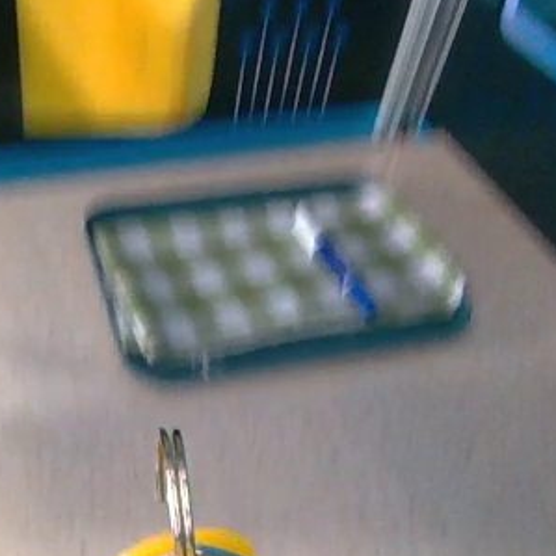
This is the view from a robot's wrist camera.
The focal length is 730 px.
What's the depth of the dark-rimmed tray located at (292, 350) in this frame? Roughly 0.585 m
